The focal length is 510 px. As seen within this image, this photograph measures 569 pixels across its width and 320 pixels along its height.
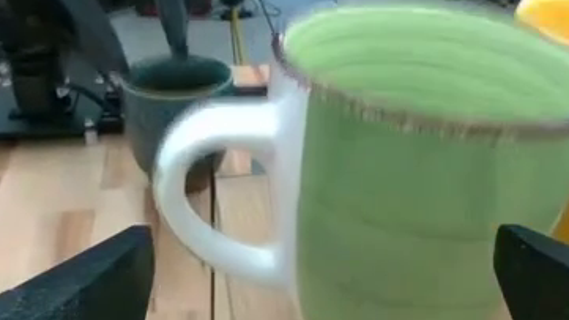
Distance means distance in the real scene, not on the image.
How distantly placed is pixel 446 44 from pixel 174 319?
278mm

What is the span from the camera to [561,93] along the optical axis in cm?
14.0

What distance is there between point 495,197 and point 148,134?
35.5cm

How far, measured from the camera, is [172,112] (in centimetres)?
41.5

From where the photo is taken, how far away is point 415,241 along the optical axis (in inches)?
5.00

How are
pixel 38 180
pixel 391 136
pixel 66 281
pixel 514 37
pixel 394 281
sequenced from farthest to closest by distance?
1. pixel 38 180
2. pixel 514 37
3. pixel 394 281
4. pixel 391 136
5. pixel 66 281

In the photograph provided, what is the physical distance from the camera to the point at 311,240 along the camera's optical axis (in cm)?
14.4

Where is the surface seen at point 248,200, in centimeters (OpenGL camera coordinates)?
(-1.8, -2.0, -24.9)

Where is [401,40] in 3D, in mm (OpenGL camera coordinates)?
(40, 41, -176)

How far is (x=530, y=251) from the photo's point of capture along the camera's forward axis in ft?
0.31

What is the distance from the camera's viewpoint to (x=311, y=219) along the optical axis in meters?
0.14

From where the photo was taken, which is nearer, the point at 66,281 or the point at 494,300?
the point at 66,281

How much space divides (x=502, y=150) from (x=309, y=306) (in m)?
0.08

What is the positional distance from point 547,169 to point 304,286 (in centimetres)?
7.9

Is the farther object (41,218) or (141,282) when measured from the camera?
(41,218)

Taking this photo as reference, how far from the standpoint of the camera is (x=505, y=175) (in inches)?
4.48

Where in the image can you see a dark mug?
[175, 85]

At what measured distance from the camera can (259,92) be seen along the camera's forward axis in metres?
0.62
